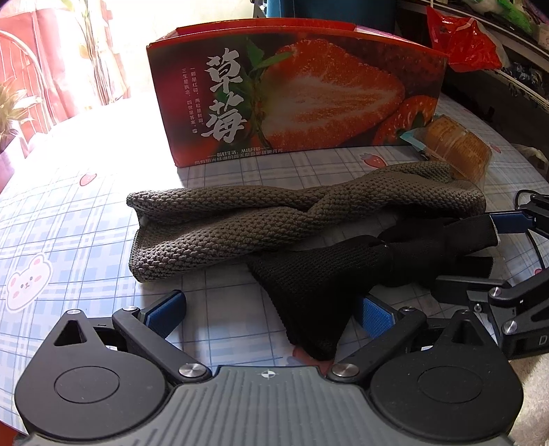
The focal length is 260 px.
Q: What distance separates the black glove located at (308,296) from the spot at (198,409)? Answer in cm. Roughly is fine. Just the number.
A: 9
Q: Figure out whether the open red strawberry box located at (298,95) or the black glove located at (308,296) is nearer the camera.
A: black glove
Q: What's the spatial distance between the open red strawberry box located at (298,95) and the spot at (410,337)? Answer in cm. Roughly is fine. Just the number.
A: 21
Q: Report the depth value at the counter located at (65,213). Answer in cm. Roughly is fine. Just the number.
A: 21
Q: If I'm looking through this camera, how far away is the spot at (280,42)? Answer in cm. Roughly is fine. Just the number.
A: 18
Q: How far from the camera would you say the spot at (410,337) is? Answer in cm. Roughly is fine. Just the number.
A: 7
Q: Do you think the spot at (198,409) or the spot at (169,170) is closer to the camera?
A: spot at (198,409)
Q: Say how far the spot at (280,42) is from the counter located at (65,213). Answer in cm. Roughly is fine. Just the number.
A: 26
